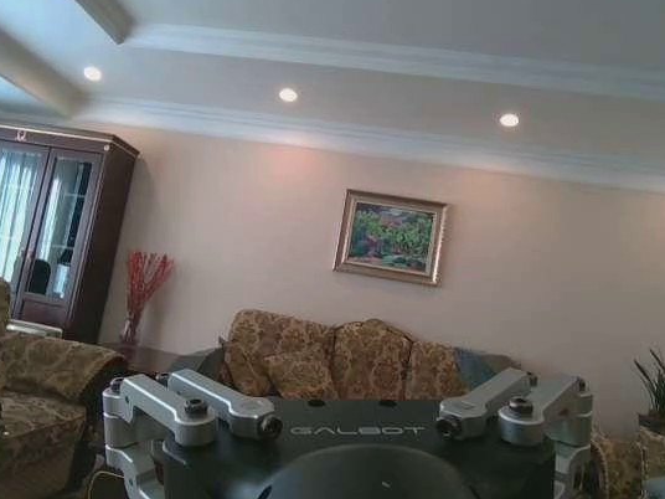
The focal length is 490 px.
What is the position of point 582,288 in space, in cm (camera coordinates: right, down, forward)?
(183.7, 28.7, 361.9)

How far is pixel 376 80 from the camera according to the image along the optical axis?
306.5 cm

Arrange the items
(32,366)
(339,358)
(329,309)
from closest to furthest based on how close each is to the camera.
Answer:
1. (32,366)
2. (339,358)
3. (329,309)

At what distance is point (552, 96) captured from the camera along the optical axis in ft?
9.54

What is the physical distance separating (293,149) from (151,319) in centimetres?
178.1

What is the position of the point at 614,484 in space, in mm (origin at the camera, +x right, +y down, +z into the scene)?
(1286, 1073, 2246)

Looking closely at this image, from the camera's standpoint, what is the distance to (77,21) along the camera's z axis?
2.88 meters

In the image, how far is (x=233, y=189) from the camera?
3936 millimetres

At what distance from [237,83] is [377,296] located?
1874mm

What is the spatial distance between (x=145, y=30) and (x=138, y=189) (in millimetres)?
1388

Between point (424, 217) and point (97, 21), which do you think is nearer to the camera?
point (97, 21)

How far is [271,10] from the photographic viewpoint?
8.770 ft

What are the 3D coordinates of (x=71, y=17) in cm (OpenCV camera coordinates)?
(-158.2, -140.4, 285.6)

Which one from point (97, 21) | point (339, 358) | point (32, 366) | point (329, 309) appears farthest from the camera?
point (329, 309)

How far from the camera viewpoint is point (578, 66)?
2.76m

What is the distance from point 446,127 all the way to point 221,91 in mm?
1706

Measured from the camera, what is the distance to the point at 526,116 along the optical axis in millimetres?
3236

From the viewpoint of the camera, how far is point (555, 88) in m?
2.80

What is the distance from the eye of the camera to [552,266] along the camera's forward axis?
3657 millimetres

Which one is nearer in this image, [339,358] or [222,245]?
[339,358]

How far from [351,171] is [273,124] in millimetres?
757

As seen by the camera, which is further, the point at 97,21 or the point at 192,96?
the point at 192,96

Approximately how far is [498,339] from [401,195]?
1.30 meters
